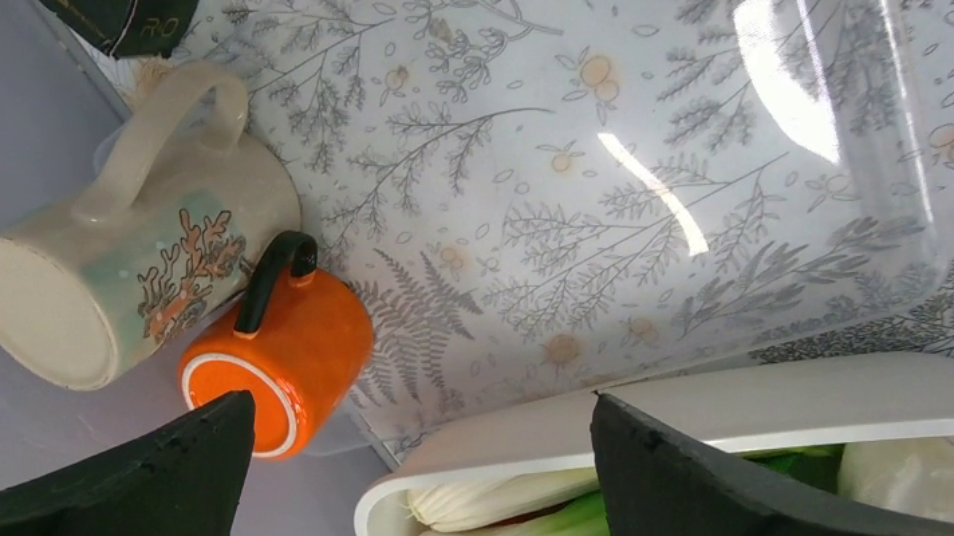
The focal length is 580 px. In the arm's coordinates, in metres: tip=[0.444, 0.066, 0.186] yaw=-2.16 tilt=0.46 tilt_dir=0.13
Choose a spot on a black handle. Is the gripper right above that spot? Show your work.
Black handle: pixel (292, 248)
Going straight down, the gripper lands at: (529, 202)
Gap right in the picture ≈ -0.119 m
Gap up in the picture ≈ -0.028 m
Picture right, in the arm's axes = (cos(yaw), sin(yaw)) = (cos(-2.16), sin(-2.16)) = (-0.556, -0.831)
Picture up, in the arm's axes = (-sin(yaw), cos(yaw)) = (0.831, -0.556)
Move = gap right · picture right + gap up · picture up = -0.119 · (-0.556, -0.831) + (-0.028) · (0.831, -0.556) = (0.043, 0.114) m
Target = tip + move = (0.444, 0.066) + (0.043, 0.114) = (0.487, 0.180) m
Length of the move = √(0.043² + 0.114²) = 0.122 m
Lined up (within 0.02 m)? 0.122 ≥ 0.02, so no
